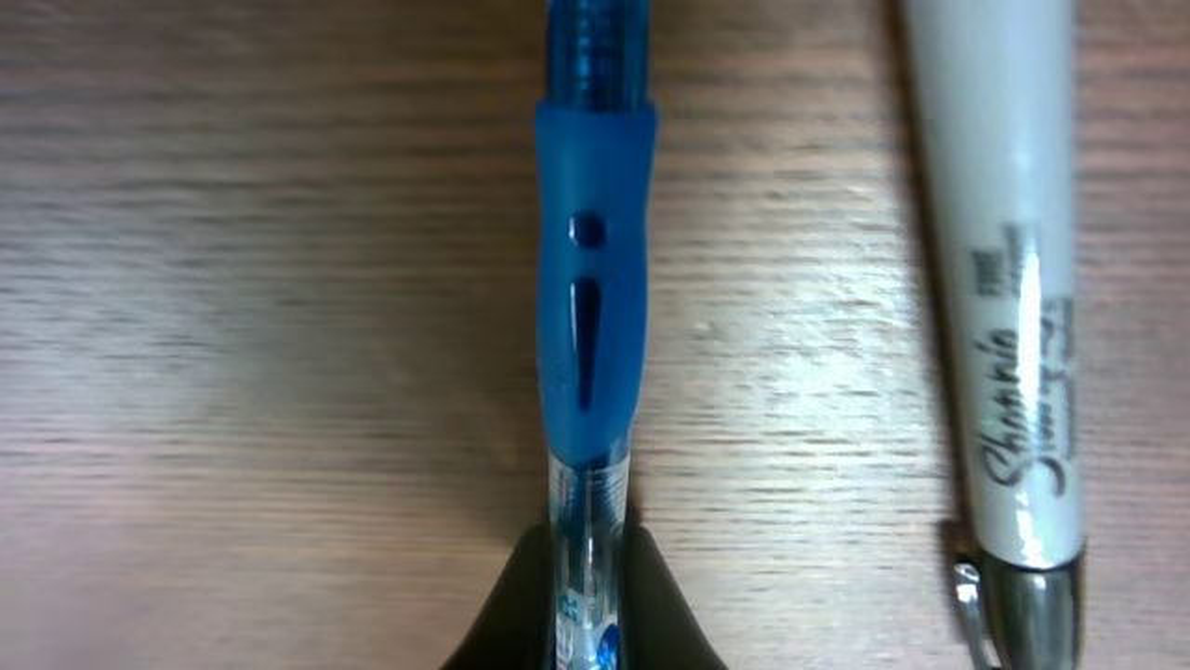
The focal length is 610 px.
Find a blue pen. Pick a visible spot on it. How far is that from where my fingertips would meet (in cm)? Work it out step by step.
Where the fingertips would meet: at (588, 555), depth ≈ 9.5 cm
Blue pen: at (597, 114), depth ≈ 5.6 cm
Forward = object depth - fingertip depth = 5.6 - 9.5 = -3.9 cm
Right of the fingertips ≈ 0.1 cm
Down from the fingertips ≈ -5.5 cm
Total distance = sqrt(forward^2 + right^2 + down^2) = sqrt((-3.9)^2 + 0.1^2 + (-5.5)^2) = 6.7 cm
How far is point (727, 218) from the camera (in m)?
0.065
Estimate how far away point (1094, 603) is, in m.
0.104
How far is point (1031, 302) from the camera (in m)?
0.058
